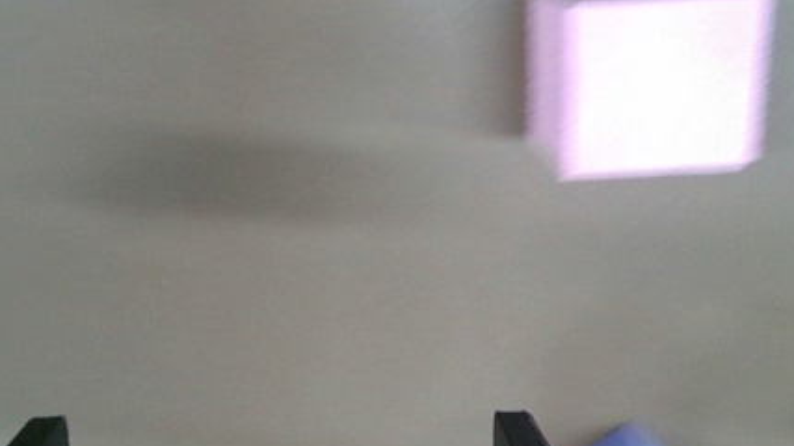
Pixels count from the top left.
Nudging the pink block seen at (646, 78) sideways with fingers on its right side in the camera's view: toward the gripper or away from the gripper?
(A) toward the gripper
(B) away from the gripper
(A) toward the gripper
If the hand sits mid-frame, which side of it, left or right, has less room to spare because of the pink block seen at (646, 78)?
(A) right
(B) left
(A) right
